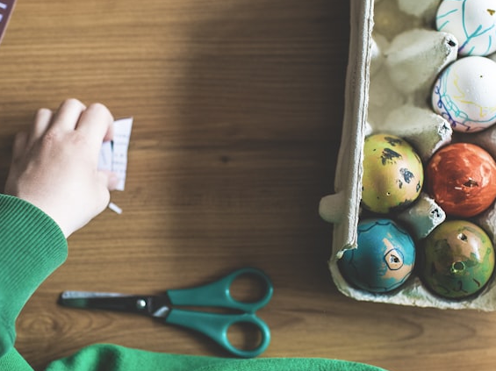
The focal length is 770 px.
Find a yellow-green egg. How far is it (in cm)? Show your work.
Location: (390, 174)
Edges: (389, 134), (391, 210)
Span in pixels = sqrt((391 - 389)^2 + (210 - 134)^2) = 76 px
Actual span ≈ 4.5 cm
Distance from the camera = focal length * actual span / span in pixels = 770 * 4.5 / 76 = 45.6 cm
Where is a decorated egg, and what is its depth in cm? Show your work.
Location: (456, 260)
Edges: (438, 296), (476, 224)
Span in pixels = sqrt((476 - 438)^2 + (296 - 224)^2) = 81 px
Actual span ≈ 4.8 cm
Distance from the camera = focal length * actual span / span in pixels = 770 * 4.8 / 81 = 45.6 cm
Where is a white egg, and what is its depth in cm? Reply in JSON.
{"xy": [471, 94], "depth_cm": 45.0}
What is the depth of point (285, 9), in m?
0.52
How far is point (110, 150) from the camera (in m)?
0.52
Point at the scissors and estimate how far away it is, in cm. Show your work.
Location: (191, 300)
Edges: (60, 298), (265, 323)
Span in pixels = sqrt((265 - 60)^2 + (323 - 298)^2) = 207 px
Actual span ≈ 13.6 cm
Distance from the camera = focal length * actual span / span in pixels = 770 * 13.6 / 207 = 50.6 cm
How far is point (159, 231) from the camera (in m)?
0.52
